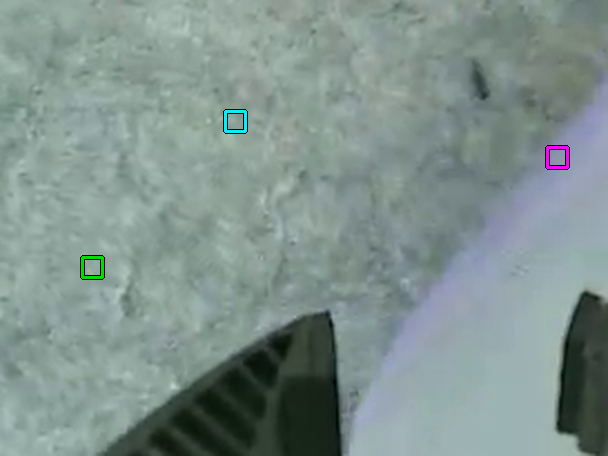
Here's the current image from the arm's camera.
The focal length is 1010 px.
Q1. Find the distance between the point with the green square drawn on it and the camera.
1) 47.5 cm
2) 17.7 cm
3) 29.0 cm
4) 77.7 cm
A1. 3)

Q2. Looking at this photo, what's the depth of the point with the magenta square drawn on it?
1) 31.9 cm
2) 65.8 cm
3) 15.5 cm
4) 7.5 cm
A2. 1)

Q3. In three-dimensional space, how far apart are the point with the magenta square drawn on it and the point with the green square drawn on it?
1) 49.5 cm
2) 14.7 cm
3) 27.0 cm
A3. 2)

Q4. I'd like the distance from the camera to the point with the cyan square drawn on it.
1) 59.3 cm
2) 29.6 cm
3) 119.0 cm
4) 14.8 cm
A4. 2)

